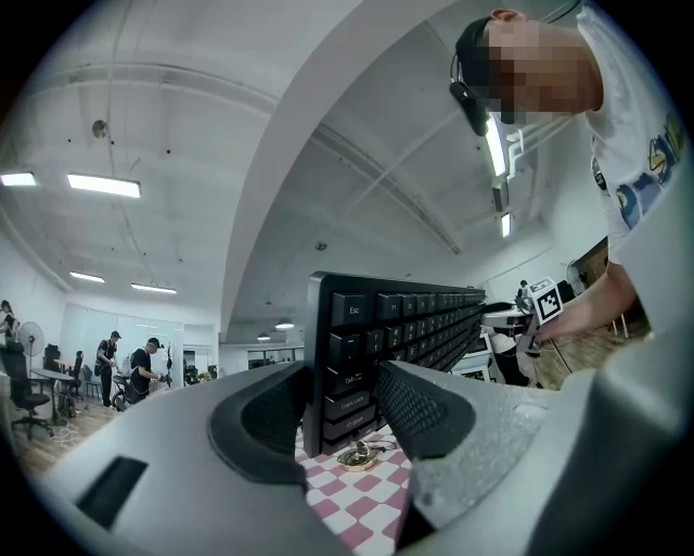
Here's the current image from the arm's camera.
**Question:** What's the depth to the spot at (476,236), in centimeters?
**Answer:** About 438 centimeters

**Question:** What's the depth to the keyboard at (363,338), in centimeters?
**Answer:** About 11 centimeters

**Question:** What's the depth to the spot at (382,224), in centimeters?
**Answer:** About 340 centimeters

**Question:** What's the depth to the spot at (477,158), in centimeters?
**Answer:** About 200 centimeters

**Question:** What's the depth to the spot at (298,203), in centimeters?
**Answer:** About 260 centimeters

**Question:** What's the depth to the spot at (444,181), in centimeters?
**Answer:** About 249 centimeters

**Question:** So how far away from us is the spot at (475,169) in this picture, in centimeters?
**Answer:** About 224 centimeters

